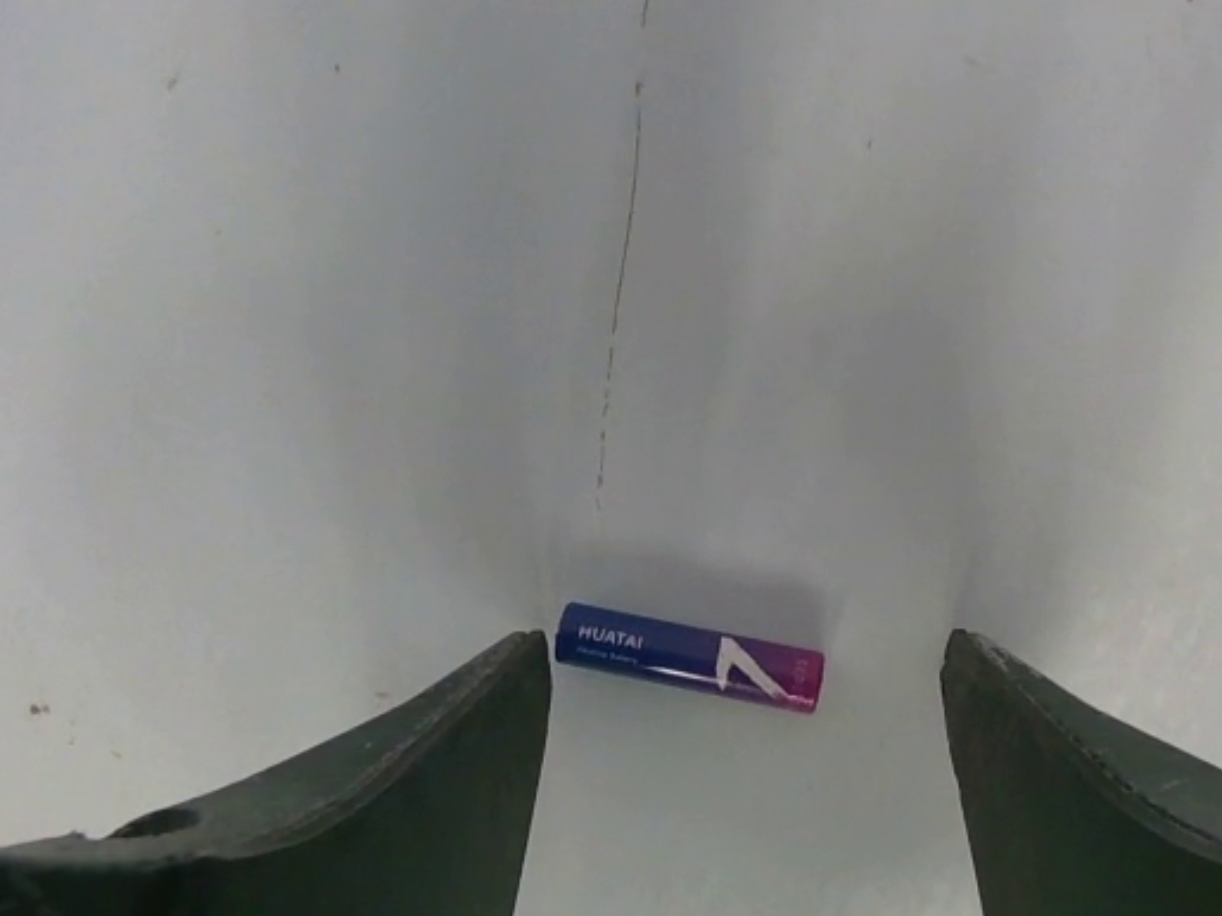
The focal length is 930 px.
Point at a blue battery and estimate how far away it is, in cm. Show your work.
Position in the image: (691, 656)
Endpoints: (556, 631), (821, 683)
Size in pixels = √((821 - 556)² + (683 - 631)²) = 270 px
Real size ≈ 4.4 cm
Distance = focal length · real size / size in pixels = 930 · 4.4 / 270 = 15.2 cm
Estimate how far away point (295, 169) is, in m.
0.16
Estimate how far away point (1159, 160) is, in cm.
14.6
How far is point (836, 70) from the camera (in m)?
0.15
